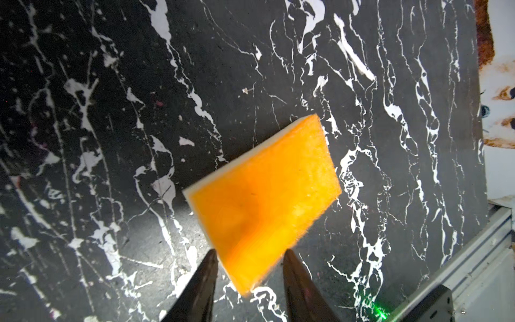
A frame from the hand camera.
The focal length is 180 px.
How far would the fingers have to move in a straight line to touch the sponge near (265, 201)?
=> 3.7 centimetres
